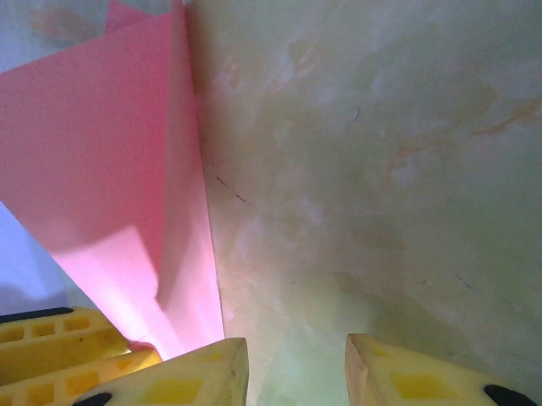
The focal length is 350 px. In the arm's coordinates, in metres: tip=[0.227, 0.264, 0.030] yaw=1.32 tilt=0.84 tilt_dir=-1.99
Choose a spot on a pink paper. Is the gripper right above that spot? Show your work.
Pink paper: pixel (138, 213)
Going straight down, the gripper lands at: (341, 324)
Gap right in the image ≈ -0.077 m
Gap up in the image ≈ 0.025 m
Image right, in the arm's axes = (cos(yaw), sin(yaw)) = (cos(1.32), sin(1.32)) = (0.248, 0.969)
Image up, in the arm's axes = (-sin(yaw), cos(yaw)) = (-0.969, 0.248)
Move = gap right × image right + gap up × image up = -0.077 × (0.248, 0.969) + 0.025 × (-0.969, 0.248) = (-0.043, -0.068) m
Goal = tip + move = (0.227, 0.264) + (-0.043, -0.068) = (0.184, 0.196) m
Length of the move = √((-0.043)² + (-0.068)²) = 0.080 m
Lined up (within 0.02 m)? 0.080 ≥ 0.02, so no
